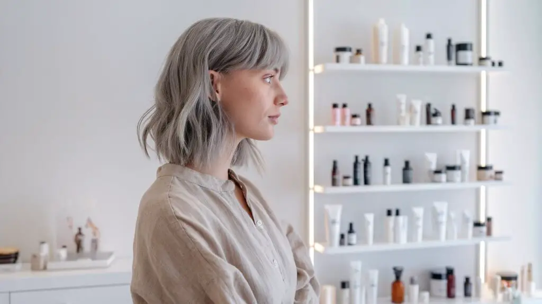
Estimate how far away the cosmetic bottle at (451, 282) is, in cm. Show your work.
Opposite edges: (450, 267), (451, 298)
Real size ≈ 14.9 cm
Size in the image = sqrt((451 - 450)^2 + (298 - 267)^2) = 31 px
Focal length ≈ 590 px
Depth = focal length * real size / size in the image = 590 * 14.9 / 31 = 283.6 cm
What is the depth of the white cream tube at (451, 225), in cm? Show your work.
Opposite edges: (453, 210), (452, 239)
Real size ≈ 13.4 cm
Size in the image = sqrt((453 - 452)^2 + (239 - 210)^2) = 29 px
Depth = focal length * real size / size in the image = 590 * 13.4 / 29 = 272.6 cm
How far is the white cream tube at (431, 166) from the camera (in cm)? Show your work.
Opposite edges: (430, 152), (430, 181)
Real size ≈ 13.6 cm
Size in the image = 181 - 152 = 29 px
Depth = focal length * real size / size in the image = 590 * 13.6 / 29 = 276.7 cm
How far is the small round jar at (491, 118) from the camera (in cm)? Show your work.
Opposite edges: (481, 114), (500, 114)
Real size ≈ 9.0 cm
Size in the image = 500 - 481 = 19 px
Depth = focal length * real size / size in the image = 590 * 9.0 / 19 = 279.5 cm
